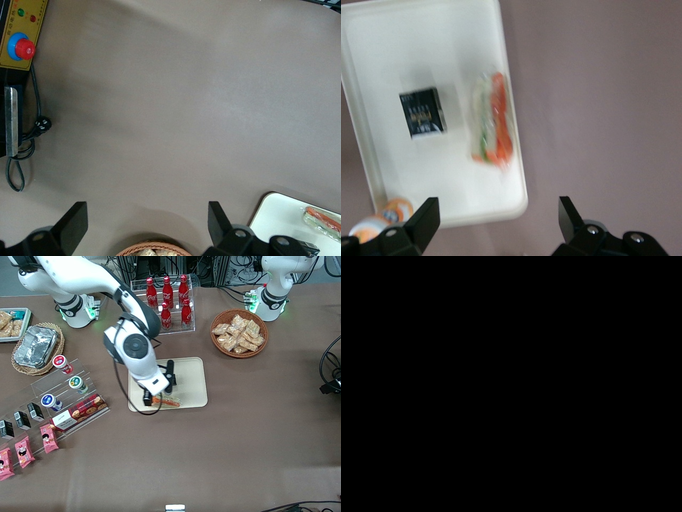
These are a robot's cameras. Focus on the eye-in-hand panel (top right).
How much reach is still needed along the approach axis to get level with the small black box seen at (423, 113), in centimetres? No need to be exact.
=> 17 cm
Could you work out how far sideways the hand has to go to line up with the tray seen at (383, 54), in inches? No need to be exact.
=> 8 in left
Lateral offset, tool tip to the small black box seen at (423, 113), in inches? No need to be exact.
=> 5 in left
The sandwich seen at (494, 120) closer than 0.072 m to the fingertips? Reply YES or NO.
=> NO
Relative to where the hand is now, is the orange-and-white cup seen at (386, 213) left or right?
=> Left
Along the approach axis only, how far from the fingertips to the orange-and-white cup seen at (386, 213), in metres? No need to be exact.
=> 0.15 m
